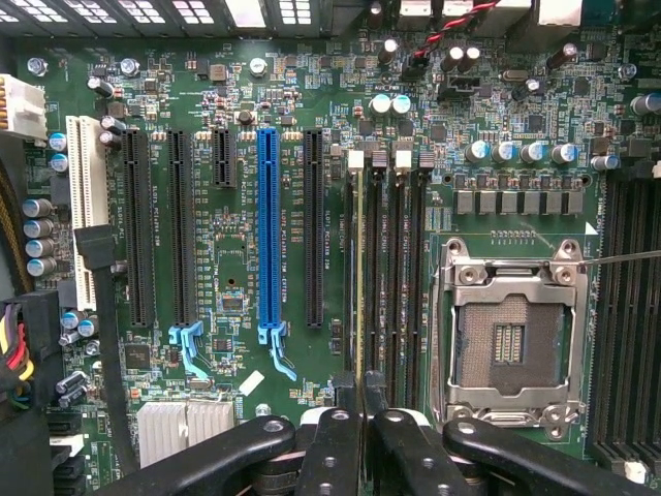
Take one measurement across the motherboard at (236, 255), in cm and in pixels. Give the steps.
Physical size ≈ 27.7 cm
Endpoints: (28, 264), (601, 241)
Size in the image = sqrt((601 - 28)^2 + (264 - 241)^2) = 573 px
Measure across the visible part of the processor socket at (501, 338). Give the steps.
Physical size ≈ 7.7 cm
Endpoints: (431, 337), (583, 340)
Size in the image = sqrt((583 - 431)^2 + (340 - 337)^2) = 152 px
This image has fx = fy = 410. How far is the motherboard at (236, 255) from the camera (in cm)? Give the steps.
Distance = focal length * physical size / size in the image = 410 * 27.7 / 573 = 19.8 cm
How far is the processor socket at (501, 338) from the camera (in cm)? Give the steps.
Distance = focal length * physical size / size in the image = 410 * 7.7 / 152 = 20.8 cm
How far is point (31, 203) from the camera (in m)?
0.187
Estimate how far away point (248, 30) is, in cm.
18.2
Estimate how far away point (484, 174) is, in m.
0.195
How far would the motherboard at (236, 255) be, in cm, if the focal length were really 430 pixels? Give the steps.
Distance = focal length * physical size / size in the image = 430 * 27.7 / 573 = 20.8 cm
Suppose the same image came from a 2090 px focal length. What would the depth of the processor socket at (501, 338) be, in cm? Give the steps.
Distance = focal length * physical size / size in the image = 2090 * 7.7 / 152 = 105.9 cm
